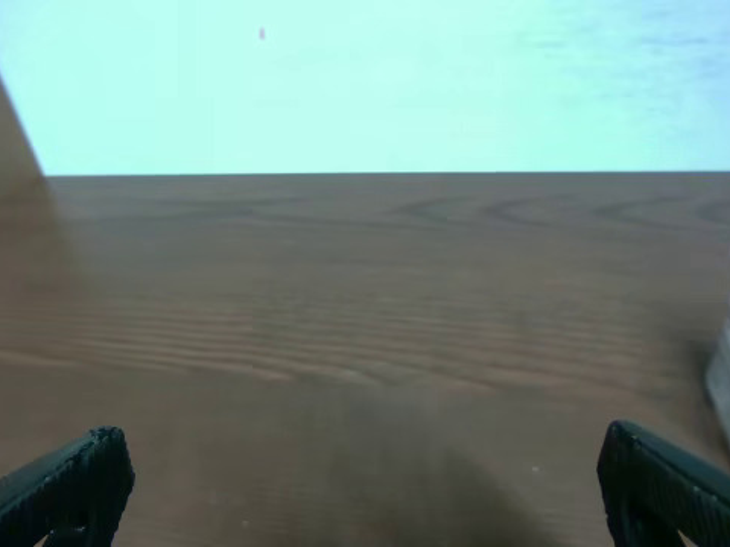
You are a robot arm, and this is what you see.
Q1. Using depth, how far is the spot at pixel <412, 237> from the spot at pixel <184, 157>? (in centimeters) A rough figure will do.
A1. ~33 centimeters

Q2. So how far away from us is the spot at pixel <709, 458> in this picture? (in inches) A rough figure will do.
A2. Approximately 11 inches.

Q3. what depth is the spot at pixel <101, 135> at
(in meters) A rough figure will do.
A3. Looks like 0.62 meters.

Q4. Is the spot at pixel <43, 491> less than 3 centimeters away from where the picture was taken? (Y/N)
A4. N

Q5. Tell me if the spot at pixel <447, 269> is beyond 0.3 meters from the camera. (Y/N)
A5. Y

